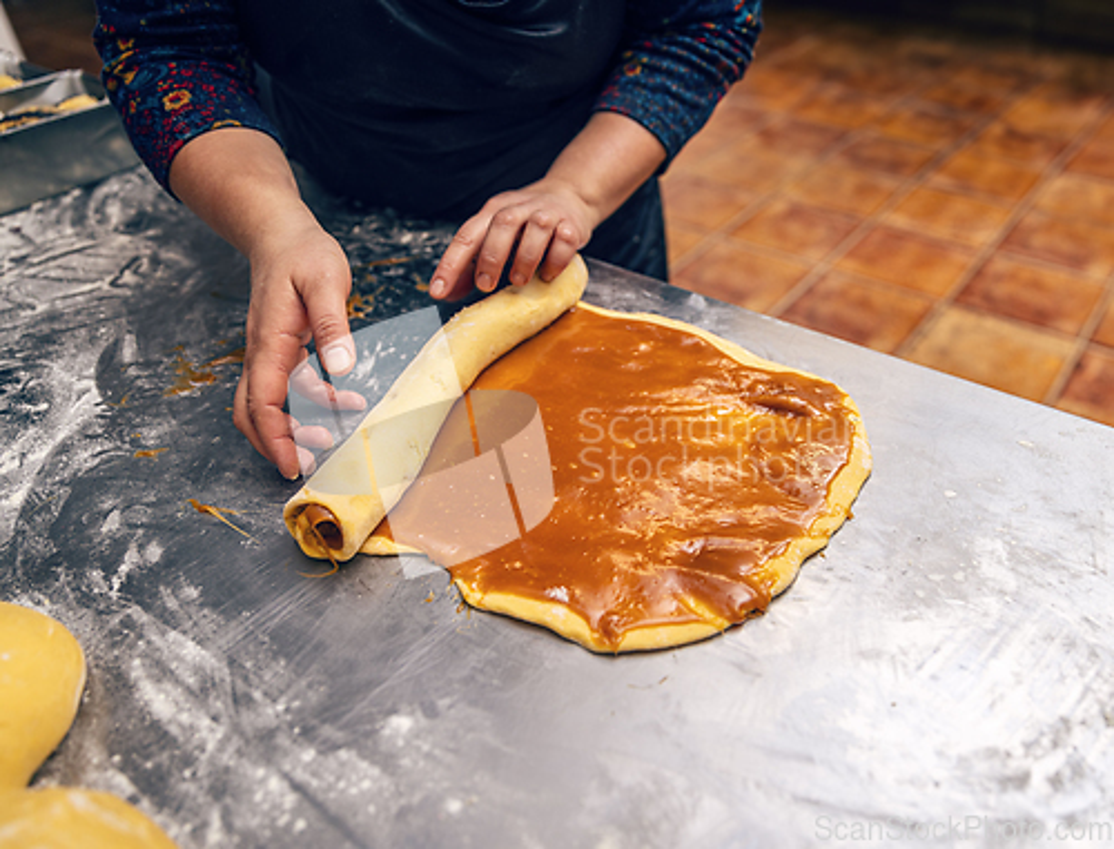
**Question:** Which object lies further away from the lens, the terracotta floor tile at column 992, row 353 or the raw dough piece at column 660, row 482?
A) the raw dough piece B) the terracotta floor tile
**Answer:** B

